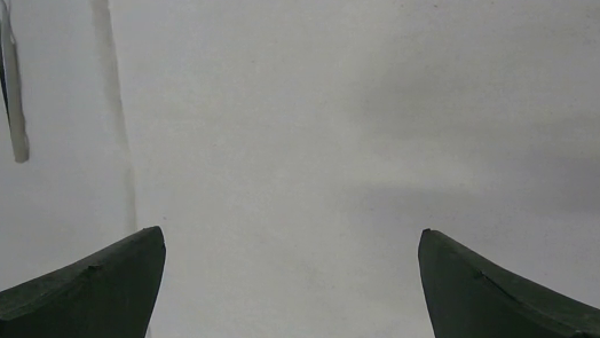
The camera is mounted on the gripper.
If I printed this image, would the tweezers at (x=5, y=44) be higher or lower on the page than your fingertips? higher
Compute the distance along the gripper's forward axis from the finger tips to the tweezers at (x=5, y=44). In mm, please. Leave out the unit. 187
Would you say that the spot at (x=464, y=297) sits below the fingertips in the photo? yes
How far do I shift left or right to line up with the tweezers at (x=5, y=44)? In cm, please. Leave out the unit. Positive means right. -20.3
